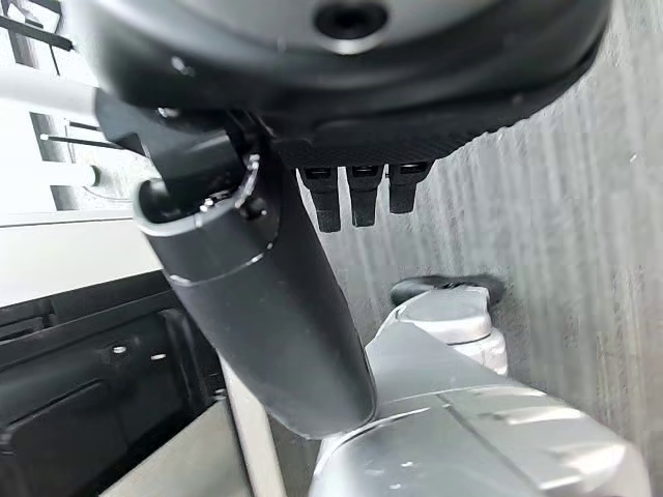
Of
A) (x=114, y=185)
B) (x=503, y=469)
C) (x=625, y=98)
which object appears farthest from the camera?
(x=114, y=185)

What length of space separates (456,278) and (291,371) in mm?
559

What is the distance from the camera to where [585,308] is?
20.79 inches

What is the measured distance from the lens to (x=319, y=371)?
86 mm

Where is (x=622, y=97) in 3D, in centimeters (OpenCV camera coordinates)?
(44.5, -24.5, 47.1)

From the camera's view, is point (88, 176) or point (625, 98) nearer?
point (625, 98)

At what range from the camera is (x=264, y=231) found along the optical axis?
0.063 metres

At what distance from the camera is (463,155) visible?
56.2cm

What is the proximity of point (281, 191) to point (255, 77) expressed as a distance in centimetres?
2.5

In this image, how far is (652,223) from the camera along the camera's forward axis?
482mm

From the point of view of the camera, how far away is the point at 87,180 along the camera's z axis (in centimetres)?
92.1

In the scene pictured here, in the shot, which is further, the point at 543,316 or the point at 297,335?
the point at 543,316

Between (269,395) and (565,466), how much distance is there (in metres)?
0.106

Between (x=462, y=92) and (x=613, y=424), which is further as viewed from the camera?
(x=613, y=424)

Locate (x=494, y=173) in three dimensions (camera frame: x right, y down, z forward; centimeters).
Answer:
(28.8, -14.9, 54.8)

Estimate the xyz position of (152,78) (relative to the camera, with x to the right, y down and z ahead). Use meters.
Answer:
(-0.026, -0.026, 0.045)

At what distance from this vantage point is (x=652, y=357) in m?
0.503

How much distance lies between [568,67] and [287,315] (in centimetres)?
6.9

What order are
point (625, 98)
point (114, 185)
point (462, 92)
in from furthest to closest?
point (114, 185) > point (625, 98) > point (462, 92)

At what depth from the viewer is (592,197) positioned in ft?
1.654

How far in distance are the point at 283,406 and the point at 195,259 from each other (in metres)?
0.056

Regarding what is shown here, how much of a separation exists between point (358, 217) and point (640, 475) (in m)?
0.159

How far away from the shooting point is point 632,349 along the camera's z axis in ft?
1.681
